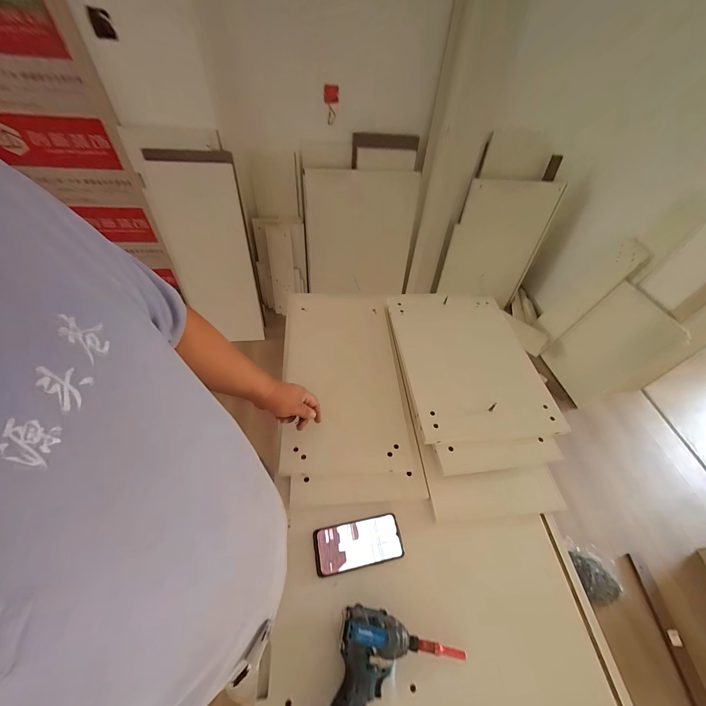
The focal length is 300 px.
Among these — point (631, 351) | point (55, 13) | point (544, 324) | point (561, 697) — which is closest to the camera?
point (561, 697)

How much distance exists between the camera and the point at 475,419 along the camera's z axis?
69.6 cm

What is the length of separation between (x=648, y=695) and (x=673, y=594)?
0.609 meters

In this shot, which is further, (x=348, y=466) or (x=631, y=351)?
(x=631, y=351)

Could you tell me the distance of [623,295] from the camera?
175.4 centimetres

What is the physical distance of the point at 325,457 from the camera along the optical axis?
2.142 feet

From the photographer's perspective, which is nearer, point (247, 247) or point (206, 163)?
point (206, 163)

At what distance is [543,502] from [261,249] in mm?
1731

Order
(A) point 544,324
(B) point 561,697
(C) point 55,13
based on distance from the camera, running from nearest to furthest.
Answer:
(B) point 561,697 → (C) point 55,13 → (A) point 544,324

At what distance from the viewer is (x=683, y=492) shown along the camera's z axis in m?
1.653

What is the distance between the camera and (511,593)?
0.573 metres

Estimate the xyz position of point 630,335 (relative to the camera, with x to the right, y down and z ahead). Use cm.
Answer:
(156.6, -9.9, 171.4)

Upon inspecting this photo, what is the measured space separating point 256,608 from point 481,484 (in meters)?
0.492

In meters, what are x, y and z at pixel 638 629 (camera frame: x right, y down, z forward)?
(1.197, 1.161, 1.272)

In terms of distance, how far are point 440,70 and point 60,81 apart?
71.66 inches

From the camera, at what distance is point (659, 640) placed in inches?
48.14

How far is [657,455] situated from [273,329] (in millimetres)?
2411

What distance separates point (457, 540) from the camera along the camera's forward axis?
0.607 meters

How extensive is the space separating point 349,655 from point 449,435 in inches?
16.18

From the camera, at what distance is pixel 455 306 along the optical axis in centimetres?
94.0

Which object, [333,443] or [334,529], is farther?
[333,443]

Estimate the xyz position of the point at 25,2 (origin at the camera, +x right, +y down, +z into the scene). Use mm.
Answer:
(-1290, -1382, 1195)

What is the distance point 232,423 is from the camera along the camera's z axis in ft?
1.176
